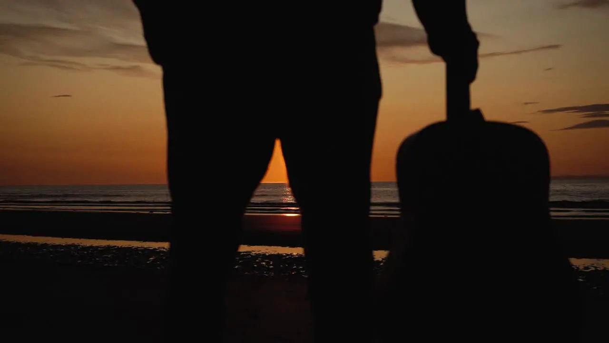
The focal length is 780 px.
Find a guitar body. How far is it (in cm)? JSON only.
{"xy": [476, 240], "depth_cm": 145.2}
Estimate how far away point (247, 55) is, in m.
1.371
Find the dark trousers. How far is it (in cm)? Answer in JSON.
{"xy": [239, 155], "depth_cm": 137.6}
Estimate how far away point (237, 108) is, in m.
1.370
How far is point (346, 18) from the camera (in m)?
1.388
